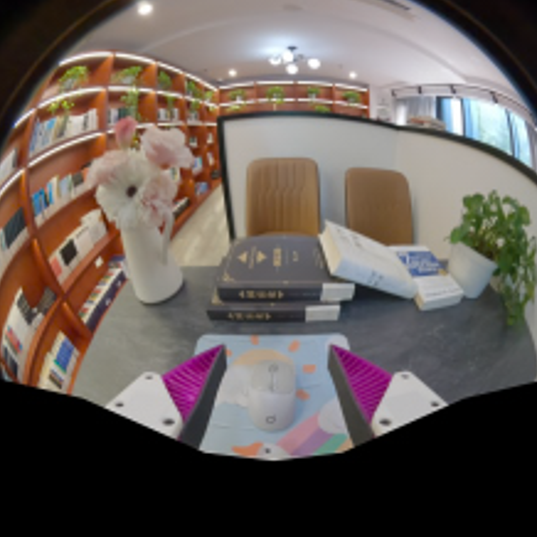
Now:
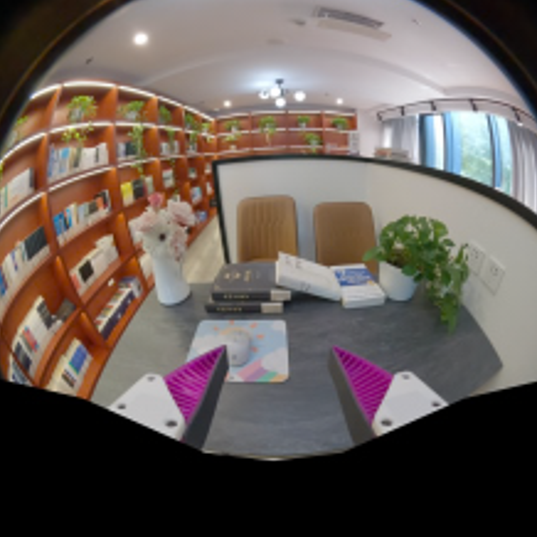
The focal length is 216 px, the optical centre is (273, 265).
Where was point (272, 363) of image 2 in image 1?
[335, 418]
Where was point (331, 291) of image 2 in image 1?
[406, 286]
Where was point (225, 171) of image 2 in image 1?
[232, 128]
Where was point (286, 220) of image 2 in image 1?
[307, 187]
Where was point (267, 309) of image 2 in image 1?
[314, 315]
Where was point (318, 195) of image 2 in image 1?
[344, 161]
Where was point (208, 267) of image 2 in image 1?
[208, 242]
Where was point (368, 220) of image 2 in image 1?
[405, 192]
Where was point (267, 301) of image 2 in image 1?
[315, 303]
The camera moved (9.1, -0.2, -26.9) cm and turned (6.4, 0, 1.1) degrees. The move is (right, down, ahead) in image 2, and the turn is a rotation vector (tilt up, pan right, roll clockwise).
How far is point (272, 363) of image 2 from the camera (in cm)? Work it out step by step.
Same point in image 1: (335, 418)
Lens distortion: too large to triangulate
Depth by eye ≈ 46.7 cm
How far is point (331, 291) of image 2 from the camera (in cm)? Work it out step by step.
Same point in image 1: (406, 286)
Lens distortion: too large to triangulate
Depth by eye ≈ 63.2 cm
